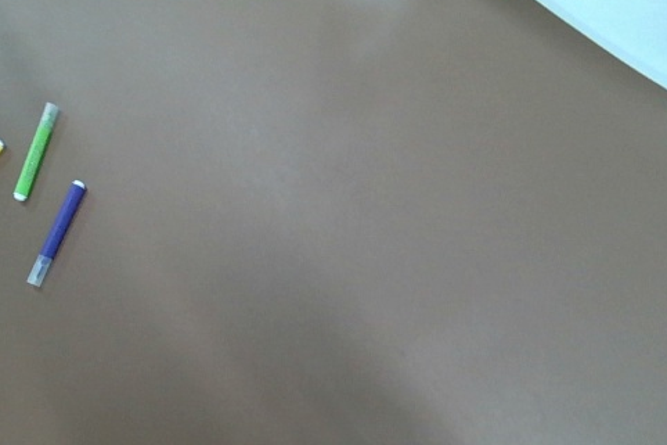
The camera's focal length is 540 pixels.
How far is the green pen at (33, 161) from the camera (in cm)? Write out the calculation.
True size ≈ 13.3 cm
Edge pixels: (19, 200), (54, 105)
Size in pixels = √((54 - 19)² + (200 - 105)²) = 101 px
Distance from the camera = focal length · true size / size in pixels = 540 · 13.3 / 101 = 71.1 cm
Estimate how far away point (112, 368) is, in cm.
55.4
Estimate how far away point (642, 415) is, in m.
0.396
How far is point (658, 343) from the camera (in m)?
0.405
